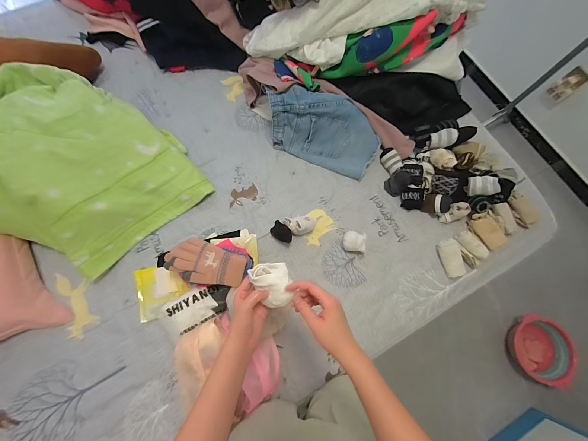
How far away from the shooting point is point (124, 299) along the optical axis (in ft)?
2.38

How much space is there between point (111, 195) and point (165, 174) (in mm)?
150

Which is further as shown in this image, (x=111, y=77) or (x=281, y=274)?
(x=111, y=77)

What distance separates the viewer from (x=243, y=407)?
606mm

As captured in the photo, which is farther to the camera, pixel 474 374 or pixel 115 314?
pixel 474 374

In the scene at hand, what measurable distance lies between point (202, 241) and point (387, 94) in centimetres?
74.3

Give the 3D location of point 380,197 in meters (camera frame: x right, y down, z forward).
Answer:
(0.286, -0.074, 0.842)

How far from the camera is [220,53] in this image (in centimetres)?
93.5

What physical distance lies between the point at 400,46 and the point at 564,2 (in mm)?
1359

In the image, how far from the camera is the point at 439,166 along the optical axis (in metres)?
0.80

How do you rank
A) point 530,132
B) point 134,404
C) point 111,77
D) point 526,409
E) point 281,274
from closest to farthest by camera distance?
point 281,274 → point 134,404 → point 111,77 → point 526,409 → point 530,132

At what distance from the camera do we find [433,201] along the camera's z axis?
796 mm

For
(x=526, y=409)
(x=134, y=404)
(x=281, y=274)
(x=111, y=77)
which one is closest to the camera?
(x=281, y=274)

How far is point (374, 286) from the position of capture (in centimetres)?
75.7

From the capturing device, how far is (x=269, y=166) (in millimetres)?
860

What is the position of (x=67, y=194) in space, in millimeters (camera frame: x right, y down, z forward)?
(-580, -65, 656)

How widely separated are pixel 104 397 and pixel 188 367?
25.8cm

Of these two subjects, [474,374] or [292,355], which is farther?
[474,374]

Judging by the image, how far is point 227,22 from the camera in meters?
0.91

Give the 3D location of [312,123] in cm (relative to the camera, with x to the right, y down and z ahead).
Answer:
(5.8, -30.5, 80.3)

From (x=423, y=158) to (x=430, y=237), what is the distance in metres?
0.26

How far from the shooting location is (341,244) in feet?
2.60

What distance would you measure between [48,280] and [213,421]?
2.384 feet
